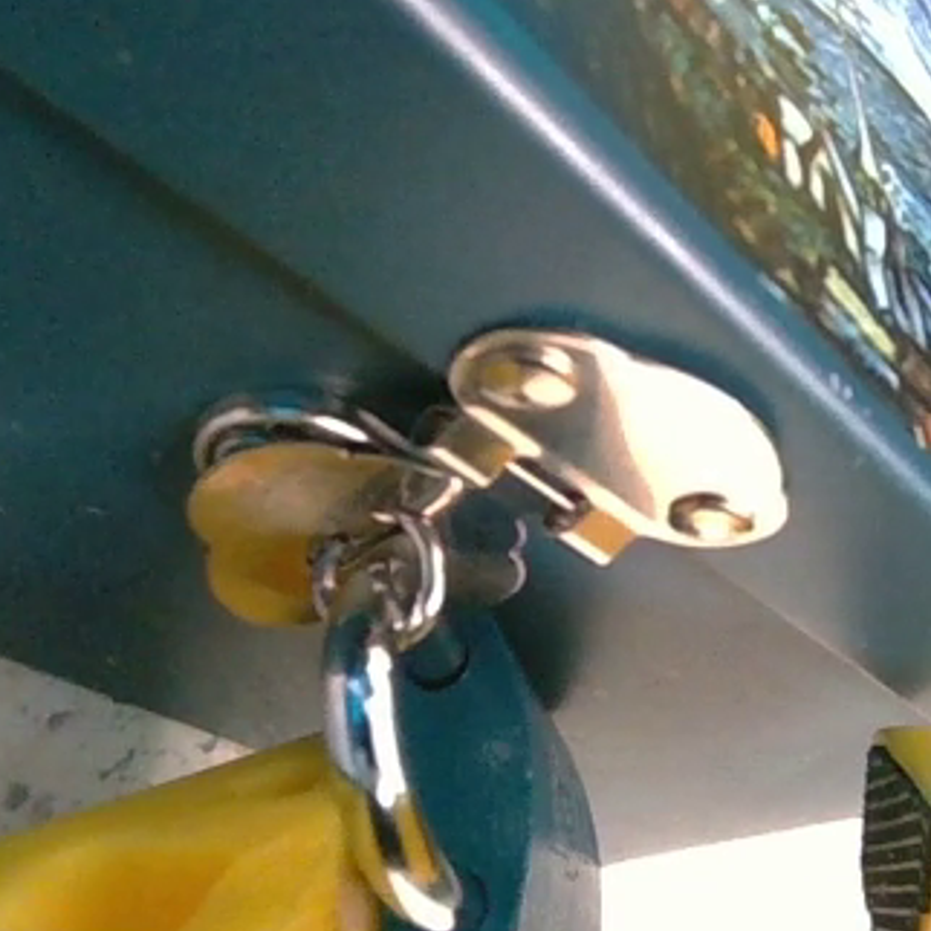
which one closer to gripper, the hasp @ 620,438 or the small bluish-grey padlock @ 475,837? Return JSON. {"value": "small bluish-grey padlock"}
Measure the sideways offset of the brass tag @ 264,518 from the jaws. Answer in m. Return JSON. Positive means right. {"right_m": -0.023}
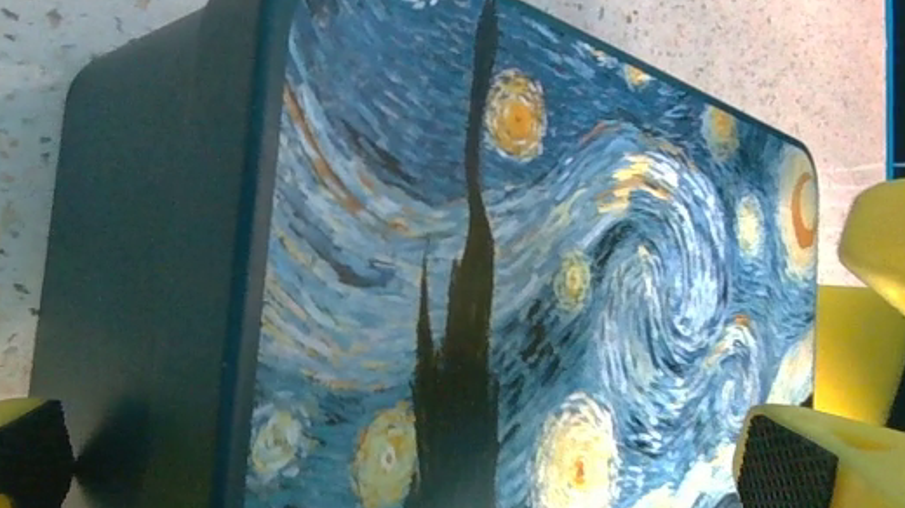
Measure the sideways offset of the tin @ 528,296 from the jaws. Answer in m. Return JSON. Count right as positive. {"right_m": 0.018}
